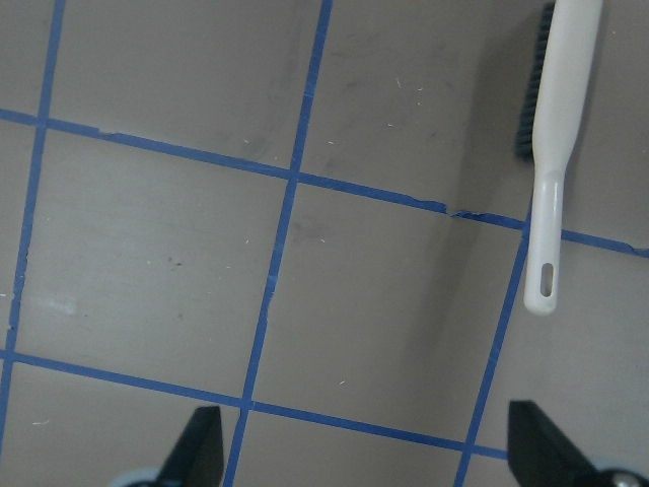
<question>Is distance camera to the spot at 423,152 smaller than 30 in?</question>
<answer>yes</answer>
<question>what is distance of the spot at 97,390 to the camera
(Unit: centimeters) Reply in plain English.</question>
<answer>The depth of the spot at 97,390 is 48.2 cm.</answer>
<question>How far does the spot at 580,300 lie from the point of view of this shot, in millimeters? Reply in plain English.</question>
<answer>The camera sees the spot at 580,300 at a depth of 476 mm.</answer>
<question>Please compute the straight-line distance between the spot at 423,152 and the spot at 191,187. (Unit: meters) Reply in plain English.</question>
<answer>The segment joining the spot at 423,152 and the spot at 191,187 has a length of 0.227 m.</answer>
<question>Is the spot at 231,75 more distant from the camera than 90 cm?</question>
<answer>no</answer>
